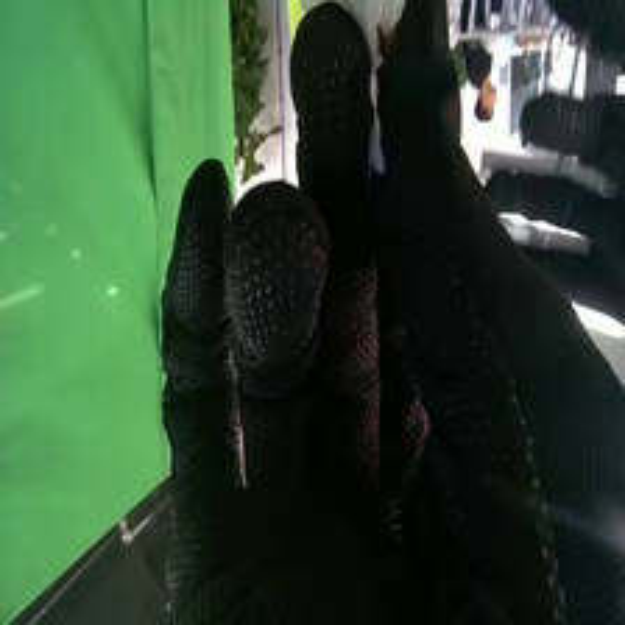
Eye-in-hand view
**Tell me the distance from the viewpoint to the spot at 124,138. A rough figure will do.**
40 inches

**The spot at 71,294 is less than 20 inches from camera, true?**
no

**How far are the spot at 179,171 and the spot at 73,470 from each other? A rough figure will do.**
27 inches

